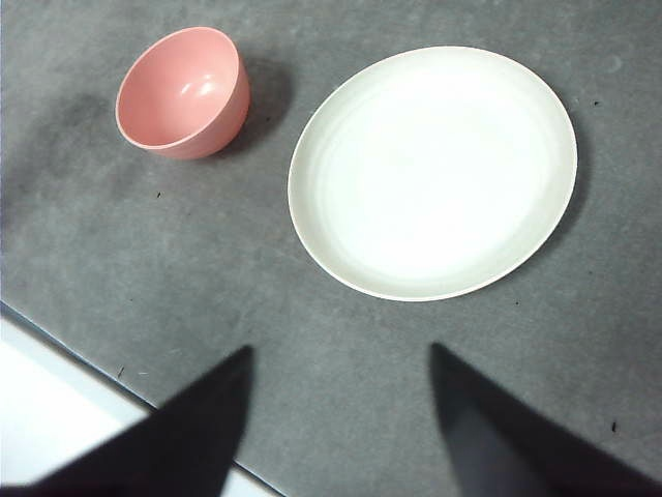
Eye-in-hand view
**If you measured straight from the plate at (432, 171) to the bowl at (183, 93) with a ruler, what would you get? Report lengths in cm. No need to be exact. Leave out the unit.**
26

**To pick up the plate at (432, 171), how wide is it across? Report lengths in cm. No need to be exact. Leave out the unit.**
20

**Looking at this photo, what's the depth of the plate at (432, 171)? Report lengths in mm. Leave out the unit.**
349

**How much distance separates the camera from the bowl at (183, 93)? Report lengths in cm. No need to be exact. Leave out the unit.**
45

